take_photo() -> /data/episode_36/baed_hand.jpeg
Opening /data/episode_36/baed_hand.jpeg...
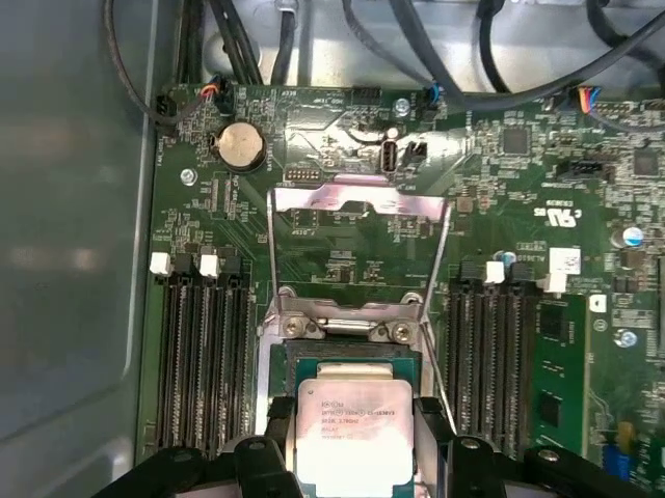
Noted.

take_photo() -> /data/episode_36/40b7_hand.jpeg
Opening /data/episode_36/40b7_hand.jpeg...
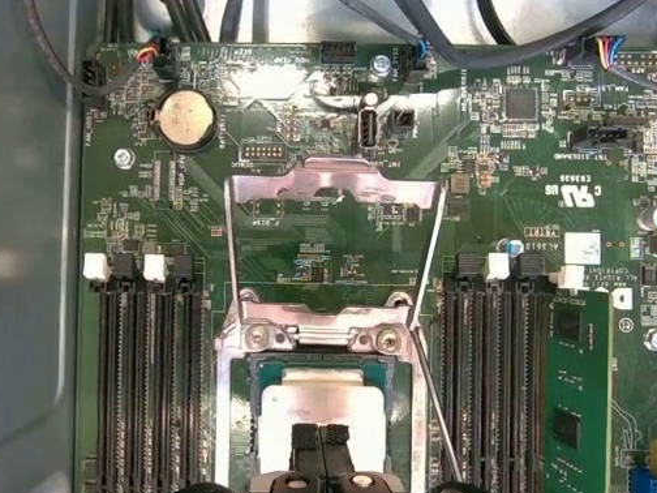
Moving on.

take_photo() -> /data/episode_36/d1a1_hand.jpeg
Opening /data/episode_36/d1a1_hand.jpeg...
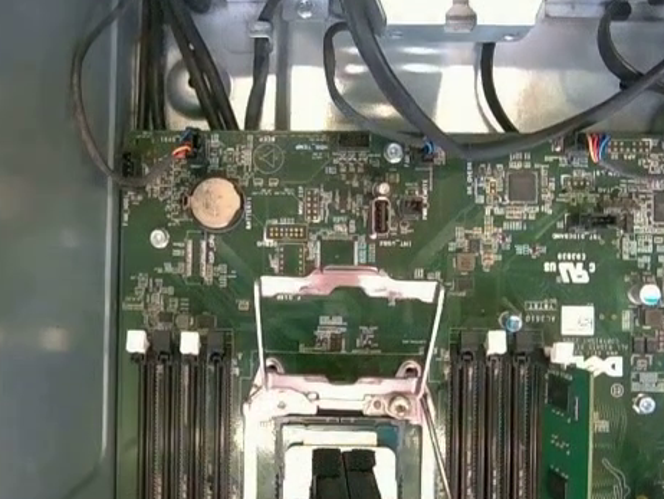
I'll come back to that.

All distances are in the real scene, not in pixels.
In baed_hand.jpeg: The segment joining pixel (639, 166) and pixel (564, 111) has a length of 4 centimeters.
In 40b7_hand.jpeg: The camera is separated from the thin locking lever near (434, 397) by 19 centimeters.
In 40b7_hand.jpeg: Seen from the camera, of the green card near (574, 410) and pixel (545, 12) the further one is pixel (545, 12).
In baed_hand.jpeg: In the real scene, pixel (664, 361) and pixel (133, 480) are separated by 21 centimeters, point to point.
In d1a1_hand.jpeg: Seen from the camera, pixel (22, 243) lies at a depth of 16 centimeters.
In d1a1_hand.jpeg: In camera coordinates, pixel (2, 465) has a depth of 15 centimeters.
